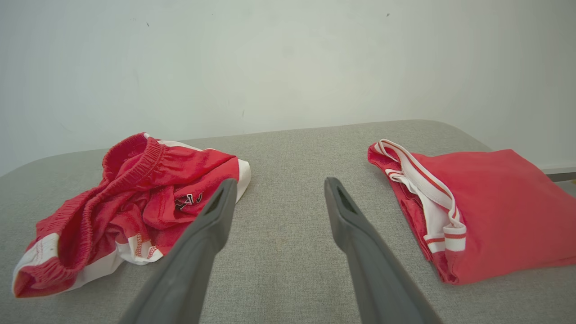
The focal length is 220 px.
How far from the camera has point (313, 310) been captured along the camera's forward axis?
177 mm

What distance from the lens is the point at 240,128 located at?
0.64 metres

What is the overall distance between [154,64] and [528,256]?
758 mm

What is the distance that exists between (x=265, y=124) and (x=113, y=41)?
0.43 metres

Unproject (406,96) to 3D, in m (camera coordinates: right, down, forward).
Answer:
(0.309, -0.218, 0.579)

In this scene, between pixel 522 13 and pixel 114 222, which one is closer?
pixel 114 222

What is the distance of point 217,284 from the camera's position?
0.658ft

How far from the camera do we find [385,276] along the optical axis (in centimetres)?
6.6

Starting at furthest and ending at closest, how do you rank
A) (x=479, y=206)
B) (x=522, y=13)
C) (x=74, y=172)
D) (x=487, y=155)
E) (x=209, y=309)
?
1. (x=522, y=13)
2. (x=74, y=172)
3. (x=487, y=155)
4. (x=479, y=206)
5. (x=209, y=309)

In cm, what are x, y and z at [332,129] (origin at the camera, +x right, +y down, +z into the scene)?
(8.9, -10.1, 45.2)

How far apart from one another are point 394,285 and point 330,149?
0.32 meters

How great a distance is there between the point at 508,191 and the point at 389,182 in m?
0.12

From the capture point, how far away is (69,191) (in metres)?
0.34

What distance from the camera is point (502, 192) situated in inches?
8.42

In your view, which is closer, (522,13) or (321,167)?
(321,167)

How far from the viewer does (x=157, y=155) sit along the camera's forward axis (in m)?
0.24

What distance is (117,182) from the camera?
0.710 ft

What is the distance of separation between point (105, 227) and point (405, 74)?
659 mm

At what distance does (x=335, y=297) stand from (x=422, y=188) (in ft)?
0.47

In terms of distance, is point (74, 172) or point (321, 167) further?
point (74, 172)

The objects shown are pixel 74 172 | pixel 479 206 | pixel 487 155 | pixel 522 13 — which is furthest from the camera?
pixel 522 13

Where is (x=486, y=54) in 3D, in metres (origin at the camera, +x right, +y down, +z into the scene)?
(0.481, -0.302, 0.517)

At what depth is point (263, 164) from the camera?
1.133ft
